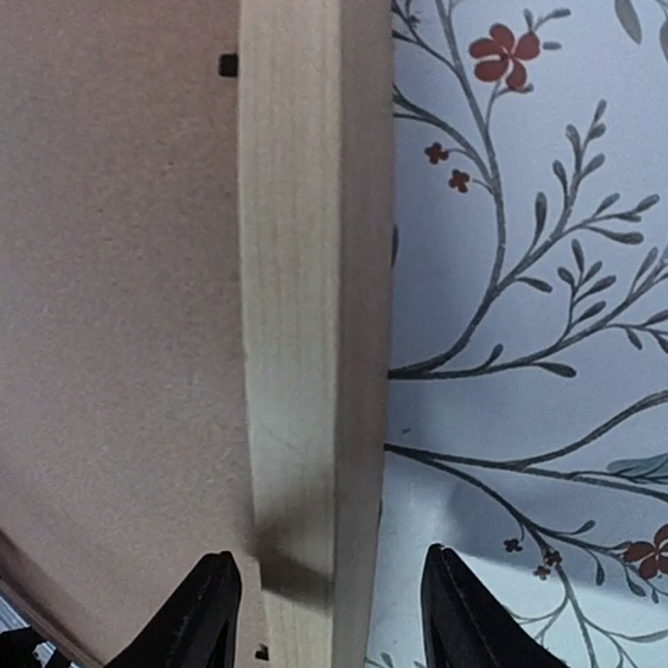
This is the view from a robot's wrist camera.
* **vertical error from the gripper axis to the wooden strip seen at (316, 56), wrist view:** 0.10 metres up.
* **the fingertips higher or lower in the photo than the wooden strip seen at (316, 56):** Lower.
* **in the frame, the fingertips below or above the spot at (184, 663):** Above.
